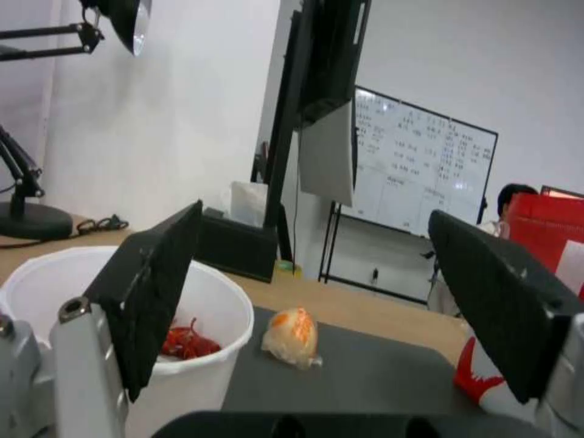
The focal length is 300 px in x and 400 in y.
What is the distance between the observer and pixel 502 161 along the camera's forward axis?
3160 millimetres

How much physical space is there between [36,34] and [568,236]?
93.1 centimetres

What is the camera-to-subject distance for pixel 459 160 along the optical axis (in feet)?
10.029

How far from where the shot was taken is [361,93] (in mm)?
2866

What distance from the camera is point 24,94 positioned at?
28.58 inches

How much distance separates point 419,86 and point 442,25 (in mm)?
500

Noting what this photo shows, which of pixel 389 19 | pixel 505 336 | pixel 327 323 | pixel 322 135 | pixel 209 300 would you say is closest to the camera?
pixel 505 336

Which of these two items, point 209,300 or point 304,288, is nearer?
point 209,300

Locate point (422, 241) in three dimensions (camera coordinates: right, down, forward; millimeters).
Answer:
(1454, 197, 3282)

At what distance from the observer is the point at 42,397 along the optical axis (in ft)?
0.231

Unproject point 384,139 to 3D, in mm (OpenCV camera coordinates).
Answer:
(926, -591, 2948)

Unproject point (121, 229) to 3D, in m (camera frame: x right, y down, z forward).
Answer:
(-0.464, 0.022, 0.795)

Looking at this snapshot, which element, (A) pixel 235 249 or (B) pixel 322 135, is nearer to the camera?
(A) pixel 235 249

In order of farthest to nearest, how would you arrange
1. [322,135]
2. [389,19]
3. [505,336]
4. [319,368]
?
[389,19] > [322,135] > [319,368] > [505,336]

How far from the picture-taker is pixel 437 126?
2.990 metres

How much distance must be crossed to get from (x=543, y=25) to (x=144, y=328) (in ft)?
13.912

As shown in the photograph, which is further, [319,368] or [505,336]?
[319,368]

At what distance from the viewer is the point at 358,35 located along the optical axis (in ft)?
2.635

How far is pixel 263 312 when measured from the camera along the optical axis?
0.588 m

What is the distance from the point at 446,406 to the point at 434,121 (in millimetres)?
2934

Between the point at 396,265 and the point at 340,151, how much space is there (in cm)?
180.3

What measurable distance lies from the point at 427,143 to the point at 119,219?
293.3cm

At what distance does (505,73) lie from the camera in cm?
305.7
